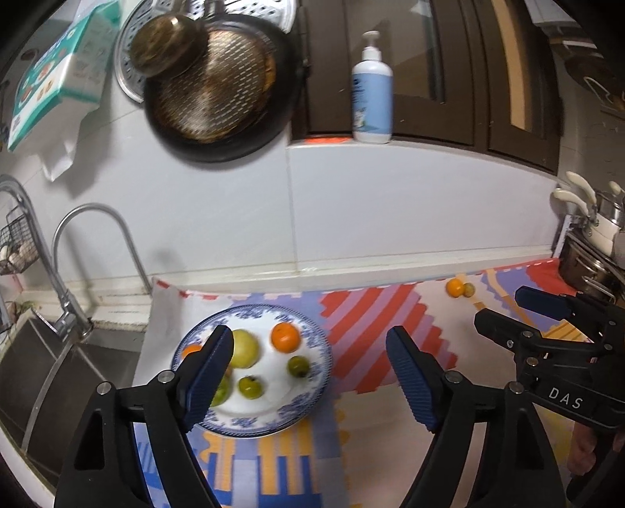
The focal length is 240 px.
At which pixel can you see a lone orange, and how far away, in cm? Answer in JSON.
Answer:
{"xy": [454, 287], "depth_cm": 37.7}

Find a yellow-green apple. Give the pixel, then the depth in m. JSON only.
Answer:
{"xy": [245, 347], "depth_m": 0.278}

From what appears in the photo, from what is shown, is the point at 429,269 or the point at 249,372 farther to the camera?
the point at 429,269

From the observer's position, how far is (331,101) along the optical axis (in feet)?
1.066

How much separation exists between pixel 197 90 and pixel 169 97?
0.134 feet

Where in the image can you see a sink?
(42, 363)

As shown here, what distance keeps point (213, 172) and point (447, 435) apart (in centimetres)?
36.7

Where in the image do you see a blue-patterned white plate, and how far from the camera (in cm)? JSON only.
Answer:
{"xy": [312, 347], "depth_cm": 30.8}

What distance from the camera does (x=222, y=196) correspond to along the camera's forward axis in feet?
1.089

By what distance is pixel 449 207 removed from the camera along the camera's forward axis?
14.26 inches

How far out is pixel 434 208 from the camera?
36.2 centimetres

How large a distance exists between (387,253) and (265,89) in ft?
1.048

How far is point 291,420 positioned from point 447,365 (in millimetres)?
214

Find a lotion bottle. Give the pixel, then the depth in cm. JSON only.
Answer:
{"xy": [371, 93], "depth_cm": 27.0}

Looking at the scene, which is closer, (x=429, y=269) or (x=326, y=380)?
(x=326, y=380)

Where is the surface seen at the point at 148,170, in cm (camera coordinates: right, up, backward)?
(-25.3, 14.9, -29.3)

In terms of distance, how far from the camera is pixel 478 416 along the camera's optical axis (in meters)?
0.055

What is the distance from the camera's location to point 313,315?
1.226 feet

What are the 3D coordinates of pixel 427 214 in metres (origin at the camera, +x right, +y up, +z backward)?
(0.200, 0.087, -0.368)

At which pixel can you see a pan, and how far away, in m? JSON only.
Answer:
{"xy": [219, 90], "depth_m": 0.215}

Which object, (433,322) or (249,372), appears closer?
(249,372)

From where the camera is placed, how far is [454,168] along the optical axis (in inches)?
12.73

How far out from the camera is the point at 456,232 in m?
0.389
